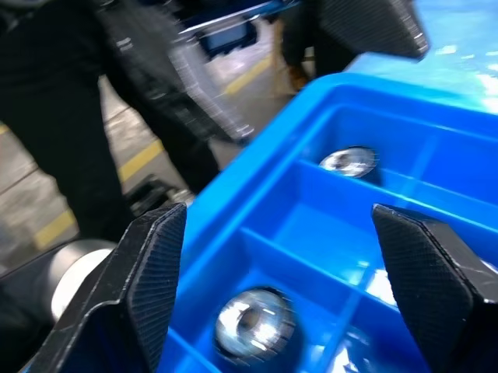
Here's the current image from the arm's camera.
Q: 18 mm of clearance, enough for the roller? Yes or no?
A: no
